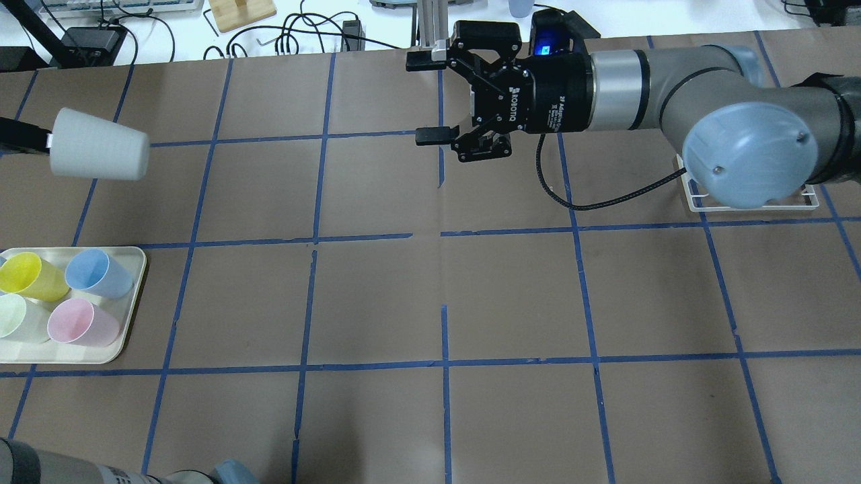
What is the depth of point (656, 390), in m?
0.748
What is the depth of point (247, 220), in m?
0.918
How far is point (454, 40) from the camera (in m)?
0.411
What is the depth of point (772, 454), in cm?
70.7
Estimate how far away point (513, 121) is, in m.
0.482
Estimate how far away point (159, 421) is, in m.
0.771
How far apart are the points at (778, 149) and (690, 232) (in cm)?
58.4
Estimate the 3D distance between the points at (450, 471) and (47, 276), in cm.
76.7
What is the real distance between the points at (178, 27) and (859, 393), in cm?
167.5
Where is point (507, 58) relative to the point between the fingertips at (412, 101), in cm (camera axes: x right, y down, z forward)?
8.9, -2.6, -4.6
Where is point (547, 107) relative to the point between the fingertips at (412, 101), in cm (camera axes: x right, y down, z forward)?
12.8, 1.7, -3.9
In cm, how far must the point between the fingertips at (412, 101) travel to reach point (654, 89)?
22.7
